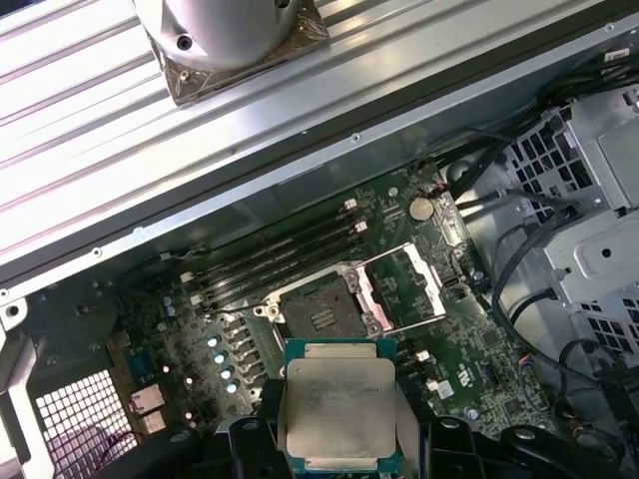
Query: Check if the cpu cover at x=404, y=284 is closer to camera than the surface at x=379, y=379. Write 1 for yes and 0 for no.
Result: 0
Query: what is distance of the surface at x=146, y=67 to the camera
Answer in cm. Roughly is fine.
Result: 38 centimeters
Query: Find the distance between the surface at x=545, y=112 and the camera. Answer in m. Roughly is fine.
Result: 0.29 meters
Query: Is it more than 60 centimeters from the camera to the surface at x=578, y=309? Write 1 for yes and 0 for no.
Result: 0
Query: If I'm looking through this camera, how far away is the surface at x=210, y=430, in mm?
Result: 325 millimeters
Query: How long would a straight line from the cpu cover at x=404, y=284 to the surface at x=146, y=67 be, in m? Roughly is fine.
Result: 0.32 meters
